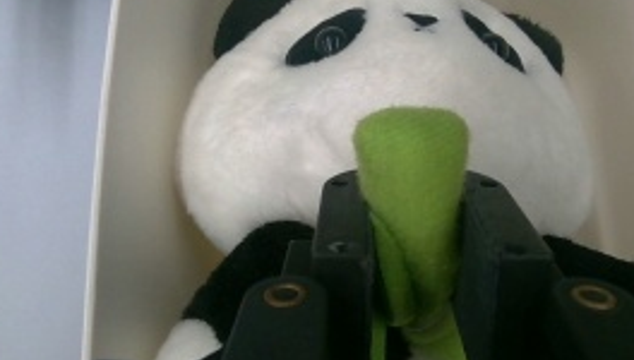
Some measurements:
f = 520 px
The black-and-white plush panda at (303, 123) — depth, in inches? Answer: 5.3 inches
Pixel (385, 87) — depth, in inches? Answer: 5.0 inches
Pixel (27, 80) — depth, in inches? Answer: 12.6 inches
Pixel (479, 236) — depth, in inches? Answer: 3.2 inches
Pixel (606, 109) — depth, in inches? Answer: 8.7 inches
Pixel (486, 195) — depth, in inches? Answer: 3.6 inches
Ranking pixel (75, 75) and pixel (596, 99) by distance from the camera, which comes out farther? Answer: Pixel (75, 75)
